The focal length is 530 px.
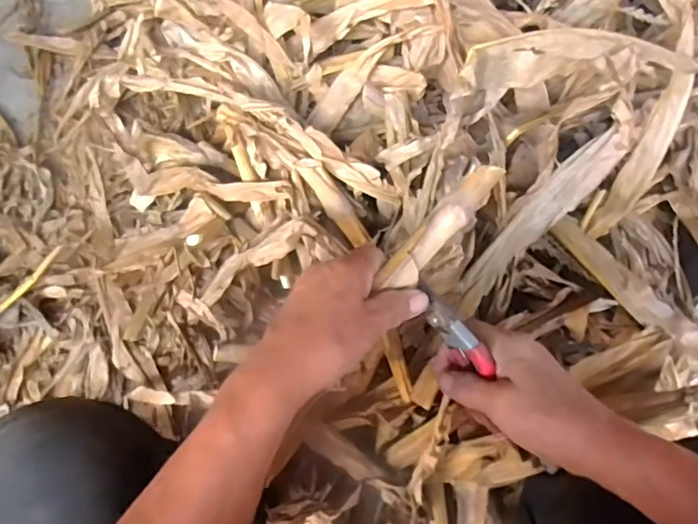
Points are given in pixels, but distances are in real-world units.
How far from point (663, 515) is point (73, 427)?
14.37 inches

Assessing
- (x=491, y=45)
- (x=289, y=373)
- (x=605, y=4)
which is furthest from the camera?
(x=605, y=4)

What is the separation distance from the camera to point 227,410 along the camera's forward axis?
31.2 centimetres

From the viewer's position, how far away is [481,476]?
2.387ft

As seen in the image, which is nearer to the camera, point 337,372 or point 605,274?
point 337,372

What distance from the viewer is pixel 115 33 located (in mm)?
1094

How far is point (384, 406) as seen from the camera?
711 mm

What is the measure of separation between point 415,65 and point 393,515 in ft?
1.988

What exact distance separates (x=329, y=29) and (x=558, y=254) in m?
0.454

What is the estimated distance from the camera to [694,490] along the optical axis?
1.020ft

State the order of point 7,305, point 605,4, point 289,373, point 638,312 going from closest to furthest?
point 289,373, point 605,4, point 638,312, point 7,305

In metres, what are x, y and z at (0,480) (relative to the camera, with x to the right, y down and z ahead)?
(-0.194, 0.121, 0.295)

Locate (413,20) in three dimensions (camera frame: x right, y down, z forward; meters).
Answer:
(0.086, -0.321, 0.705)

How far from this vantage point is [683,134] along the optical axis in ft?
2.416

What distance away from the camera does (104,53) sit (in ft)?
3.611

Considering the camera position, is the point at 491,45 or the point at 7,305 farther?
the point at 7,305

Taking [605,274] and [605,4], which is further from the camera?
[605,274]

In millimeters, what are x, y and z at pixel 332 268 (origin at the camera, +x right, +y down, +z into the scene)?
(-12, 5, 379)

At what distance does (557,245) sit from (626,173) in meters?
0.129

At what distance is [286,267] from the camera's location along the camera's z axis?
790 millimetres

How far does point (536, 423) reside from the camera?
350 millimetres

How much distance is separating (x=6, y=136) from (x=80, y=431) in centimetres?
90.8

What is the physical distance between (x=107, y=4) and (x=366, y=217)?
784 millimetres
